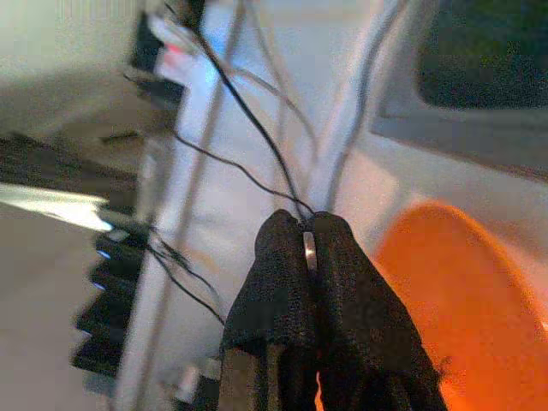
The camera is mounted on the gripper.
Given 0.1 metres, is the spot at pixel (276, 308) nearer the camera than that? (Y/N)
Y.

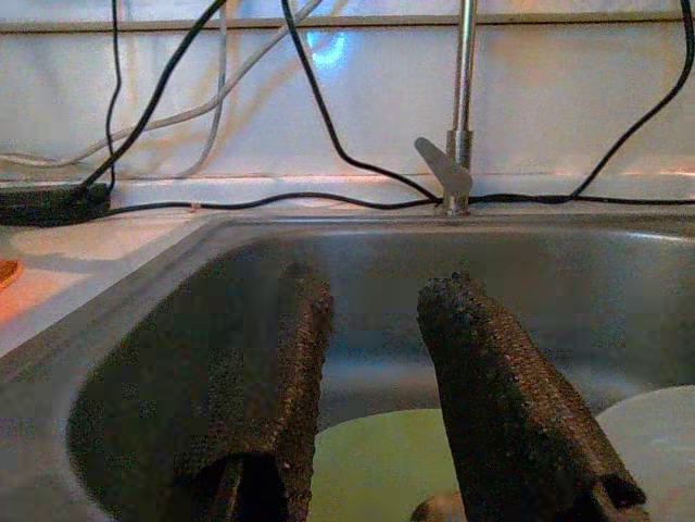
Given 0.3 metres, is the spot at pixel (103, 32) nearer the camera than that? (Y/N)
N.

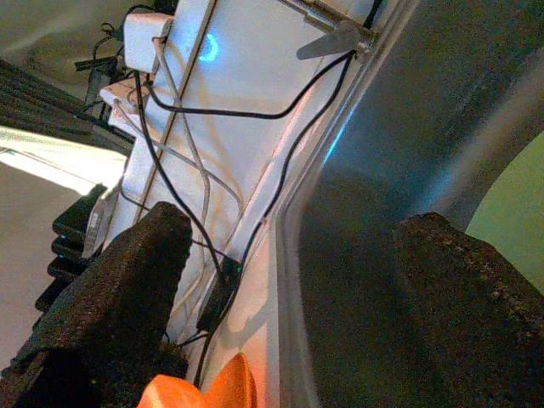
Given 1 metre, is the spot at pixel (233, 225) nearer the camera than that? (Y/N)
Y.

